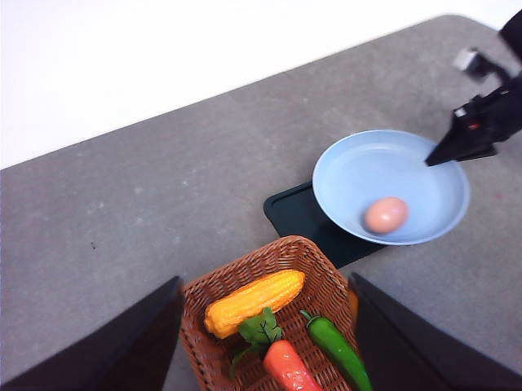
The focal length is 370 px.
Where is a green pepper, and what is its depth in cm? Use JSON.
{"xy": [323, 331], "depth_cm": 42.8}
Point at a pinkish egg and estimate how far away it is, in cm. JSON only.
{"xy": [387, 213], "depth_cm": 51.5}
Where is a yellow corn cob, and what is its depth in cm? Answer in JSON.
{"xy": [274, 289], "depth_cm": 45.6}
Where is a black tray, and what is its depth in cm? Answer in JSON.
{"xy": [294, 212], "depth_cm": 60.4}
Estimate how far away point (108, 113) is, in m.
0.762
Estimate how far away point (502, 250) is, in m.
0.539
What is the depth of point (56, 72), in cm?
66.3
